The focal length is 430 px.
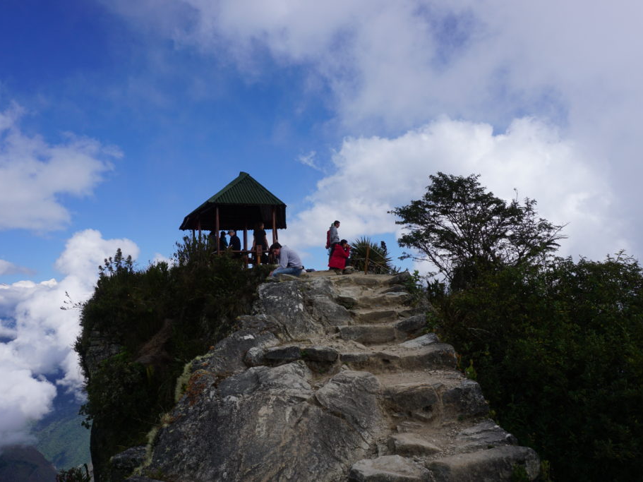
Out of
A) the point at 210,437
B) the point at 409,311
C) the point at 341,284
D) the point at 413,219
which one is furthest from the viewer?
the point at 413,219

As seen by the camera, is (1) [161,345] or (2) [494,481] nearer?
(2) [494,481]

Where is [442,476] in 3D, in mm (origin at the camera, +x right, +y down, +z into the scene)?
(1060, 2058, 3758)

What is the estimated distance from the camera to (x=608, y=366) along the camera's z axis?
197 inches

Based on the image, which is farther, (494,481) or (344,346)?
(344,346)

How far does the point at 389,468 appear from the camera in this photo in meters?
3.89

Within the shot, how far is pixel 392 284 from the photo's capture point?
917 centimetres

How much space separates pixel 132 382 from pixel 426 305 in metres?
5.21

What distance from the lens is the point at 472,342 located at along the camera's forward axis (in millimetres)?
6511

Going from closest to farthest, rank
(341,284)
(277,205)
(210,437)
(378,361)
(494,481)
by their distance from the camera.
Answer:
(494,481) → (210,437) → (378,361) → (341,284) → (277,205)

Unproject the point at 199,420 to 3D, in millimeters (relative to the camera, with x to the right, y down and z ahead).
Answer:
(-1433, 2113, 4943)

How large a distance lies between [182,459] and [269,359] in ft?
5.78

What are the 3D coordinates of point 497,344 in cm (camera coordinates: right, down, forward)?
(256, 151, 627)

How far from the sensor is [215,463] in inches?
172

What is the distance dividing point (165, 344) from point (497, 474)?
6.15 metres

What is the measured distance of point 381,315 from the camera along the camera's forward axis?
752 centimetres

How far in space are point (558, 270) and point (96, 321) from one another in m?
10.0

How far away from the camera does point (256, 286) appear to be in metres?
8.48

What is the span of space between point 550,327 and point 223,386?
457cm

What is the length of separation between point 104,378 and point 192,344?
4.98 ft

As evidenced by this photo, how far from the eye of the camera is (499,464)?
12.7 ft

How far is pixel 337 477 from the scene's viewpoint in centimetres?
414
